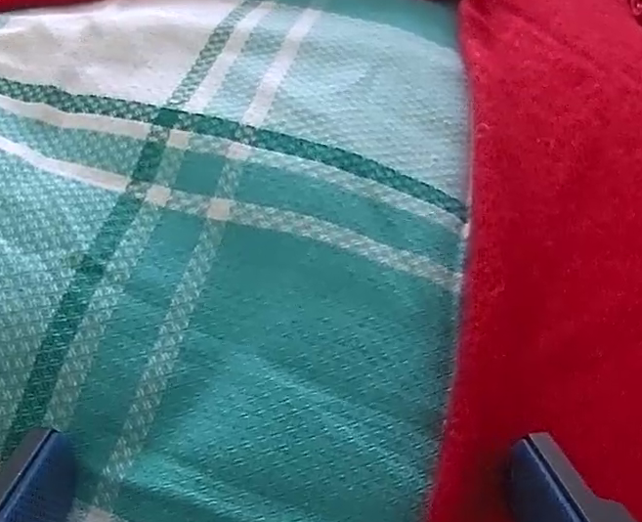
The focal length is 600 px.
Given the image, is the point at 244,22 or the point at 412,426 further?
the point at 244,22

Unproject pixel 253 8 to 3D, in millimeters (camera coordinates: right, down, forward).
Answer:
(-22, -87, 193)

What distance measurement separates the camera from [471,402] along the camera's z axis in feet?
0.38

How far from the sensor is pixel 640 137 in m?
0.18

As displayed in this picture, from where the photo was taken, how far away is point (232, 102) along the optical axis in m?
0.16

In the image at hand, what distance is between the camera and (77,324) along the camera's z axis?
0.11 m

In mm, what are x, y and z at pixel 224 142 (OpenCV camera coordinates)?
(-24, -30, 150)

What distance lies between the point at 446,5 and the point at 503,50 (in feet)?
0.13

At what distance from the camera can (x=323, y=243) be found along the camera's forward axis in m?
0.14

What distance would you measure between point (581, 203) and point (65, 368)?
13.5cm

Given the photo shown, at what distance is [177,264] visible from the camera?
128 millimetres

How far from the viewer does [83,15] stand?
0.18 meters

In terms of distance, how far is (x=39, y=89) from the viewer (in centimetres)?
15.5

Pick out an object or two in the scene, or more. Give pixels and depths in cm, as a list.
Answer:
- bed (100, 235): 12.8 cm
- red sweater (637, 213): 15.8 cm

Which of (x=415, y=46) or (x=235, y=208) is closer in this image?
(x=235, y=208)

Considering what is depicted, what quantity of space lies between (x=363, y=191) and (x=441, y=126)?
0.132 ft

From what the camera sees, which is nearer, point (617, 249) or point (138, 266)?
point (138, 266)

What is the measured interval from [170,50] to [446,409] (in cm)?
12.8
